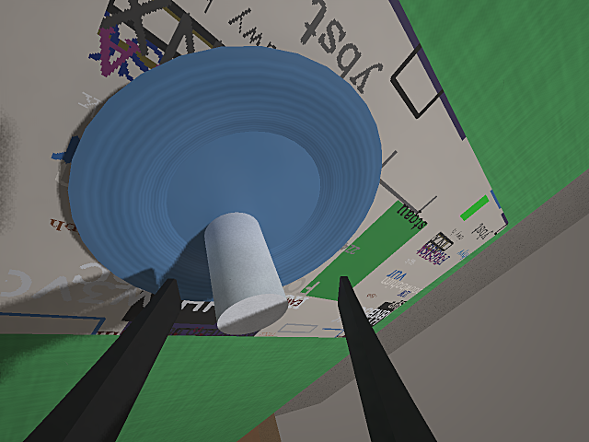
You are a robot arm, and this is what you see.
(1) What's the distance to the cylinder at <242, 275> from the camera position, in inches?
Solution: 4.1 in
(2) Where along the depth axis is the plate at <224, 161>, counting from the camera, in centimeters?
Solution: 11.2 cm
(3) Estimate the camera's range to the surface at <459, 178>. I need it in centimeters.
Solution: 19.2 cm
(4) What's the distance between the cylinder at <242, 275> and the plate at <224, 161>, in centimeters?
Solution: 5.1 cm
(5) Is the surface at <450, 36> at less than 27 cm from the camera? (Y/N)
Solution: Y
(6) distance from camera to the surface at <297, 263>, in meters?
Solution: 0.171 m
